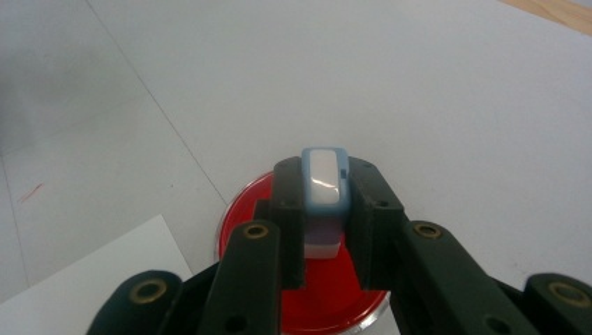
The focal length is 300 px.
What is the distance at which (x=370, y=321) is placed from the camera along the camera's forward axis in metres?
0.11

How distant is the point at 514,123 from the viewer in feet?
0.60

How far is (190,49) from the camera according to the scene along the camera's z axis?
0.786 ft

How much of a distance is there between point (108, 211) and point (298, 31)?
0.19 meters

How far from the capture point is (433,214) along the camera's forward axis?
0.493 ft

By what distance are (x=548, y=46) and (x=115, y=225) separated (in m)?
0.32

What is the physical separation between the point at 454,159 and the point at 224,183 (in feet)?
0.42

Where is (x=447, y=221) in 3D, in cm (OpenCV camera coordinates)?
(7.4, 2.6, 14.8)

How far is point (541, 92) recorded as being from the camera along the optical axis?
0.20 meters

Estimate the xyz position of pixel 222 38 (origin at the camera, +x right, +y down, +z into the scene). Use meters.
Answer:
(-0.059, -0.105, 0.247)

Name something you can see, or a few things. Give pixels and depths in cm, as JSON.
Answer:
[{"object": "small blue-and-white plastic stamp", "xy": [324, 183], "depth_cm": 9.0}, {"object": "round red ink pad dish", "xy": [240, 210], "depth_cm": 13.8}]

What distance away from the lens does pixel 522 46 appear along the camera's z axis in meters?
0.23

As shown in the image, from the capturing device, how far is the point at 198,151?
0.18m

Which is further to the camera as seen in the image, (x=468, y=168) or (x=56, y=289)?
(x=468, y=168)

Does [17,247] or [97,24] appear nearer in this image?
[17,247]

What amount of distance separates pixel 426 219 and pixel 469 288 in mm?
102

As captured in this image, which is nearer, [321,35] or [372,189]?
[372,189]

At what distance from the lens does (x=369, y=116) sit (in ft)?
0.63
